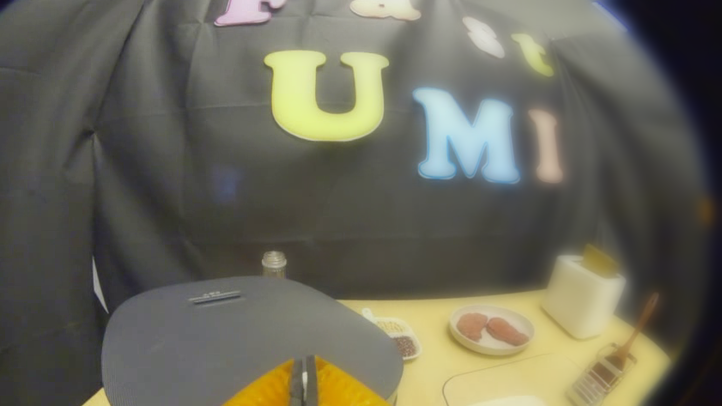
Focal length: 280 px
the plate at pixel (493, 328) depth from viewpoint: 485 mm
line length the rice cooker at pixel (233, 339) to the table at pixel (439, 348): 439 mm
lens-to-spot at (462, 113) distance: 773 mm
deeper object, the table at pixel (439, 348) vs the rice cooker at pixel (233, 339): the table
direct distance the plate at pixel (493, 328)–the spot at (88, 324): 1075 mm
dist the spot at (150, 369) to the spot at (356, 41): 938 mm
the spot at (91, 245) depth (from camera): 496 mm
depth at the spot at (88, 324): 414 mm
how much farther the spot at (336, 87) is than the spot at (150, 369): 598 mm
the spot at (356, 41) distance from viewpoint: 718 mm
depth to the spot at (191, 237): 634 mm
